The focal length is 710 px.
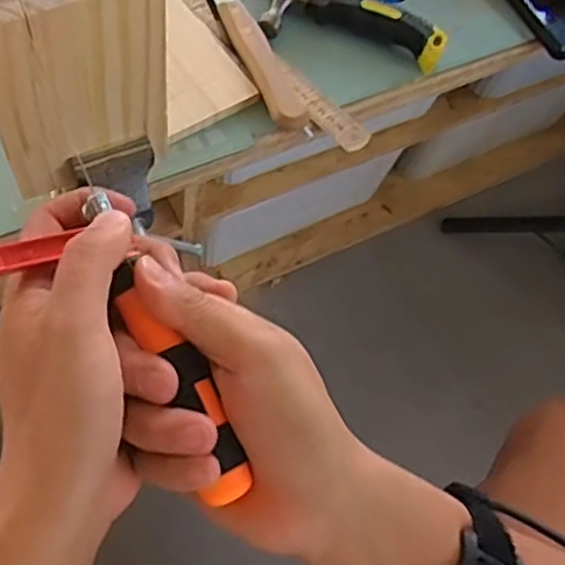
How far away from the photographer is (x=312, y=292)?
1143 mm

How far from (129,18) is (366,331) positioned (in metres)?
0.873

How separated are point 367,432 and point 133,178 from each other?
839mm

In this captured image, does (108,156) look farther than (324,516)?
Yes

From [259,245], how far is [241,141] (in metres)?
0.572

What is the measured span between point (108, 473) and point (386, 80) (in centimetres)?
46.0

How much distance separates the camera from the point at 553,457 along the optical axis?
0.650m

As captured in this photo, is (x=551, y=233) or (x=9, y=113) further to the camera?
(x=551, y=233)

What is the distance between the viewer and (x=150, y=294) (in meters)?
0.279

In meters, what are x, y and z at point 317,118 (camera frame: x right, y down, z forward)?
(0.027, -0.134, 0.580)

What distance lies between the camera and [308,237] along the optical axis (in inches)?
44.89

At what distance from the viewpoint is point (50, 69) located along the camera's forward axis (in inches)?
13.38

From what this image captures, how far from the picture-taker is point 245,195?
868 mm

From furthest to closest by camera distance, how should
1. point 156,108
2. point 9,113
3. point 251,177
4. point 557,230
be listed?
point 557,230, point 251,177, point 156,108, point 9,113

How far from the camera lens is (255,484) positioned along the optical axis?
29.1 centimetres

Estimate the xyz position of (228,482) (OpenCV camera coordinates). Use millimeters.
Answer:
(-22, 80, 287)

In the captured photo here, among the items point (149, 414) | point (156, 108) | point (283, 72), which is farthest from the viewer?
point (283, 72)

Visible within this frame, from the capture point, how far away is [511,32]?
660 mm

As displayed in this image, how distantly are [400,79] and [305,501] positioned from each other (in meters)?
0.434

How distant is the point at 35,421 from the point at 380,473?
0.453ft

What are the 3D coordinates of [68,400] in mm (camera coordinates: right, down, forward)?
(-77, 42, 248)

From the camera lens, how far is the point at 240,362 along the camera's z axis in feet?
0.906

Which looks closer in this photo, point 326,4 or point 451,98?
point 326,4
